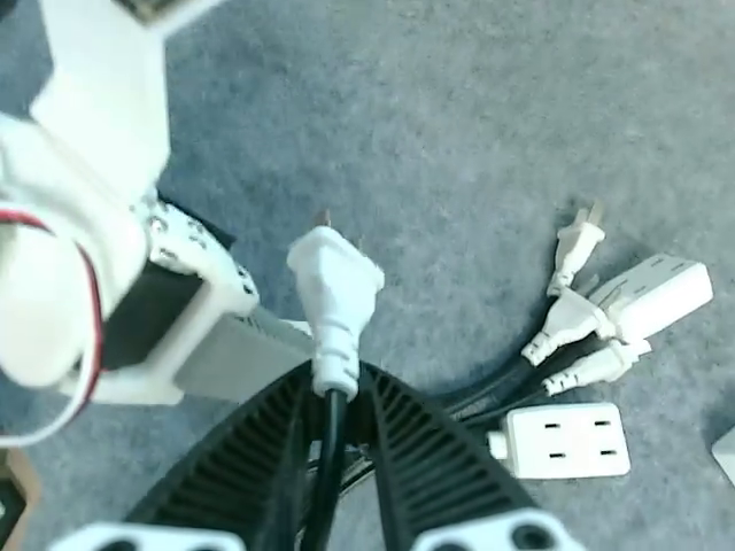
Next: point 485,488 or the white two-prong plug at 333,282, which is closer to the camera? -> Point 485,488
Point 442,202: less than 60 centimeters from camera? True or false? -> True
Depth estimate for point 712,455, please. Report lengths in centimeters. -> 24.4 centimeters
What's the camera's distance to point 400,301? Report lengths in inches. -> 10.1 inches
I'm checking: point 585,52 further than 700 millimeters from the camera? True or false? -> False
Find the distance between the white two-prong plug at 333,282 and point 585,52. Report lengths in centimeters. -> 28.5 centimeters
